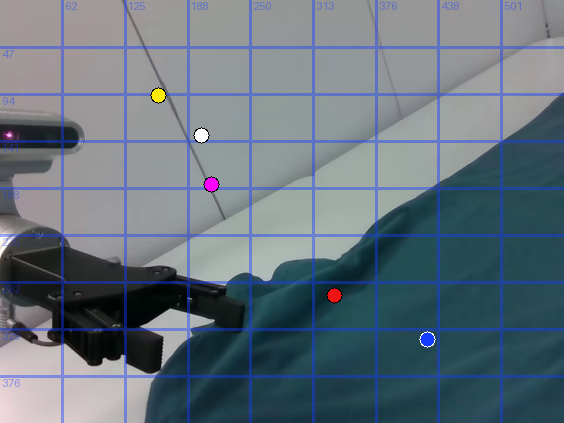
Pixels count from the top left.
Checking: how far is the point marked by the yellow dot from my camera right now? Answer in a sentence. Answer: I'd estimate 784 mm.
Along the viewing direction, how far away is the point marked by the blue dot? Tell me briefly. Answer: About 408 mm.
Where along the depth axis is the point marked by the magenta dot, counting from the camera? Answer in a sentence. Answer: That's 854 mm.
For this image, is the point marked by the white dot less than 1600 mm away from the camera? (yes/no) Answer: yes
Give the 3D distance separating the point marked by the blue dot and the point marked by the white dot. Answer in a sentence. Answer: It comes to 530 mm.
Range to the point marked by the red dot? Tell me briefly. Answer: 501 mm or so.
